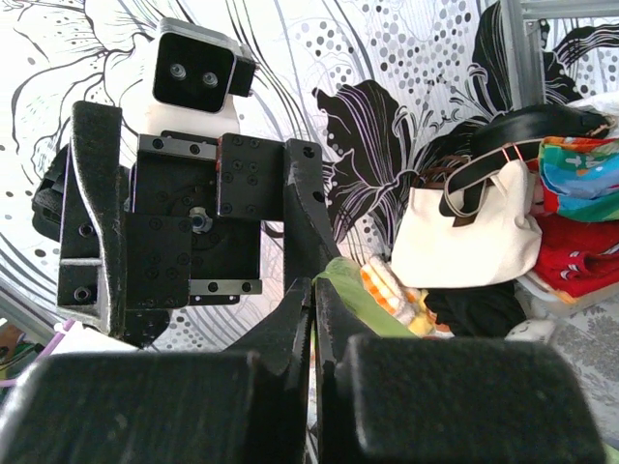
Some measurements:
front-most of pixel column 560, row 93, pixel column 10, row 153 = pixel column 10, row 153
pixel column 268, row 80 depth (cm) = 62.0
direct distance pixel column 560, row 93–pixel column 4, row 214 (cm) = 100.4
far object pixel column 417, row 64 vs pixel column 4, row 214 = pixel column 417, row 64
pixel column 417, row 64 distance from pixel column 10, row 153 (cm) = 68.3
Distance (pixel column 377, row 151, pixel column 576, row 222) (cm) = 36.7
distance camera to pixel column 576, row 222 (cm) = 61.0
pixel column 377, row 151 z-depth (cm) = 75.4
